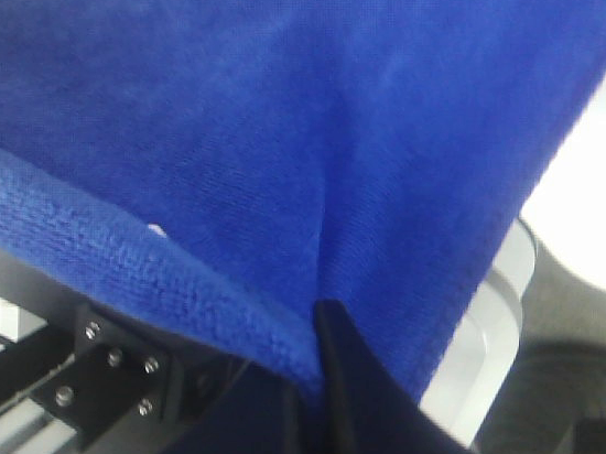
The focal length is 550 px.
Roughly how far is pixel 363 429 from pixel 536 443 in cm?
27.6

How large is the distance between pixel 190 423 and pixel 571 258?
275 millimetres

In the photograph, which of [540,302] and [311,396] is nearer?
[311,396]

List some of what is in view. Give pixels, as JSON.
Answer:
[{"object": "towel", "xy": [285, 123]}]

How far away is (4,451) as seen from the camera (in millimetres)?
313

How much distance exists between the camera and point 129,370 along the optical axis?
0.378 m

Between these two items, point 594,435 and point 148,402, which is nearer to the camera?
point 594,435

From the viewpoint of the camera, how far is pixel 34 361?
0.443 meters

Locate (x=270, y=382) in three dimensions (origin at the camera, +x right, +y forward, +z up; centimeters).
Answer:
(-0.5, 8.6, -2.4)

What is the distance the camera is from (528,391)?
0.298 m

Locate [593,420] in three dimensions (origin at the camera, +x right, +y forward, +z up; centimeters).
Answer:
(14.4, 27.9, -9.6)

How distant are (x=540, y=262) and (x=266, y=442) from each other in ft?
0.762

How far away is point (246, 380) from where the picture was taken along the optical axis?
8.7 centimetres

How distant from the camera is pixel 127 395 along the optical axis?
37.1cm

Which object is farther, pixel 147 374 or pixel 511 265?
pixel 147 374

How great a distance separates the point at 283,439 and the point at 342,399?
0.044 feet

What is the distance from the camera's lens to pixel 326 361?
9.3cm

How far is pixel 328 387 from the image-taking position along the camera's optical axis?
87 millimetres
